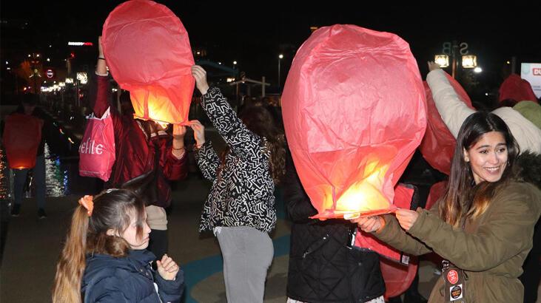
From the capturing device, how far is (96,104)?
410cm

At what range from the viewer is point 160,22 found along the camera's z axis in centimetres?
388

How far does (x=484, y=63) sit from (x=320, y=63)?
155 feet

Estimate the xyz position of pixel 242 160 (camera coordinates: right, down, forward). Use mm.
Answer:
(-200, 66, 4473)

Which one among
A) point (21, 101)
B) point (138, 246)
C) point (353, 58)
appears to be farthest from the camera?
point (21, 101)

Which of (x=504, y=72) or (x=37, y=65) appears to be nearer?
(x=504, y=72)

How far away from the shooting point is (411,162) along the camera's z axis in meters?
4.73

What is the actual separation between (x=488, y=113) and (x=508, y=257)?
28.1 inches

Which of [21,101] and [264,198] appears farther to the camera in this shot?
[21,101]

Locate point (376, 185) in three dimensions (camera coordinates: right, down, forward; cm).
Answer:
(43, 14, 253)

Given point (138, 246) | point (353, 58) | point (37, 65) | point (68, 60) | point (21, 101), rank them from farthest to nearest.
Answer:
1. point (37, 65)
2. point (68, 60)
3. point (21, 101)
4. point (138, 246)
5. point (353, 58)

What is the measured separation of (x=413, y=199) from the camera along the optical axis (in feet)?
10.7

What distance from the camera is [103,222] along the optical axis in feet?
9.93

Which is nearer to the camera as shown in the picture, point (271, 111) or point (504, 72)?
point (271, 111)

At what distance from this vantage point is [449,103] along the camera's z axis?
12.6 feet

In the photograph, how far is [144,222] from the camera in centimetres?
312

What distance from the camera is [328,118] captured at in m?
2.43

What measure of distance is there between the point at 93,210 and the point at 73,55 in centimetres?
2631

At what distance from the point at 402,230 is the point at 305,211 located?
0.70 metres

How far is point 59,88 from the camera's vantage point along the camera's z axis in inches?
2847

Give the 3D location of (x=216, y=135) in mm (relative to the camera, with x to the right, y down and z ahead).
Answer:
(-2387, -703, 27766)

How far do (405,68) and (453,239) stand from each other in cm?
74

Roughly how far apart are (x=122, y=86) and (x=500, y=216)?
2397 millimetres
